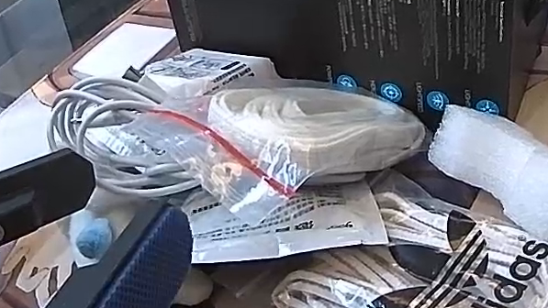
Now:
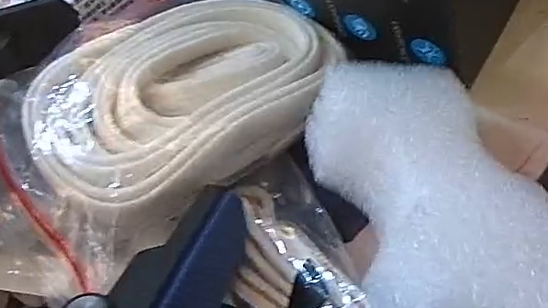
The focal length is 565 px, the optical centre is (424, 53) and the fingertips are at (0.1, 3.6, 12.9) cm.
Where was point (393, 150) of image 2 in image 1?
[501, 141]
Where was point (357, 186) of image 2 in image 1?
[478, 166]
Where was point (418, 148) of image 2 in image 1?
[512, 136]
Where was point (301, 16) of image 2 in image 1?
[387, 101]
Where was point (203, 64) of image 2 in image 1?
[343, 112]
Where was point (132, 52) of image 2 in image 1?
[281, 98]
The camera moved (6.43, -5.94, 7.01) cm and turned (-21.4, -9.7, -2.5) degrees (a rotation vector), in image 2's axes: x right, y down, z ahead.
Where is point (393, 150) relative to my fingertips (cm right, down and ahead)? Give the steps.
Match in image 1: (501, 141)
Lens distortion: small
Without the rotation = (501, 141) rotated by (21.4, 9.7, 2.5) degrees = (605, -68)
Parallax in y = -68 - 150 = -218 px
Pixels from centre = -68 - 53 = -121 px
Depth = (focal length × move down - pixels from centre × move ahead) / parallax = (565 × (-5.94) - (-121) × 7.01) / (-218) = (-3356.1 - (-848.21)) / (-218) = -2507.89 / (-218) = 11.5 cm
Right of the camera = (x - centre x) × depth / focal length = (393 - 424) × 11.5 / 565 = -0.6 cm
Down from the camera = (y - centre y) × depth / focal length = (150 - 53) × 11.5 / 565 = 2.0 cm
Offset = (right, down, depth) - fingertips = (-0.6, 2.0, 11.5) - (0.1, 3.6, 12.9) = (-0.7, -1.6, -1.4) cm
Between the fingers? no
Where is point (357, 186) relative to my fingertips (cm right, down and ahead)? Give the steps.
Match in image 1: (478, 166)
Lens distortion: small
Without the rotation = (478, 166) rotated by (21.4, 9.7, 2.5) degrees = (577, -43)
Parallax in y = -43 - 186 = -229 px
Pixels from centre = -43 - 53 = -96 px
Depth = (focal length × move down - pixels from centre × move ahead) / parallax = (565 × (-5.94) - (-96) × 7.01) / (-229) = (-3356.1 - (-672.96)) / (-229) = -2683.14 / (-229) = 11.7 cm
Right of the camera = (x - centre x) × depth / focal length = (357 - 424) × 11.7 / 565 = -1.4 cm
Down from the camera = (y - centre y) × depth / focal length = (186 - 53) × 11.7 / 565 = 2.8 cm
Offset = (right, down, depth) - fingertips = (-1.4, 2.8, 11.7) - (0.1, 3.6, 12.9) = (-1.5, -0.8, -1.2) cm
Between the fingers? maybe
